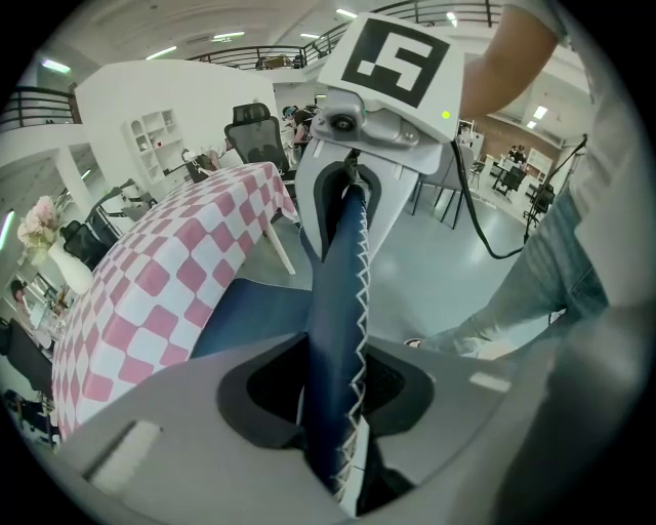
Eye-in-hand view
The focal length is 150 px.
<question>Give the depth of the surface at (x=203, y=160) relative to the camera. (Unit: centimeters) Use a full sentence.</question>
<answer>Seen from the camera, the surface at (x=203, y=160) lies at a depth of 55.1 centimeters.</answer>
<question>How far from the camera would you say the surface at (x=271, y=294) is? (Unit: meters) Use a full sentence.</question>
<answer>From the viewpoint of this photo, the surface at (x=271, y=294) is 0.529 meters away.</answer>
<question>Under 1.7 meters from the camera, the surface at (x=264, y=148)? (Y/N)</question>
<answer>Y</answer>
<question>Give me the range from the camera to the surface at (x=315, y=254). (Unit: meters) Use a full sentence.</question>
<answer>The surface at (x=315, y=254) lies at roughly 0.149 meters from the camera.</answer>
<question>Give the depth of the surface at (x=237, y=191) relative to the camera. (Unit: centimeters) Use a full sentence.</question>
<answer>The z-distance from the camera to the surface at (x=237, y=191) is 43.8 centimeters.</answer>
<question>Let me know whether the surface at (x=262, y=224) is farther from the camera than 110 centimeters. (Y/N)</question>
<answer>N</answer>
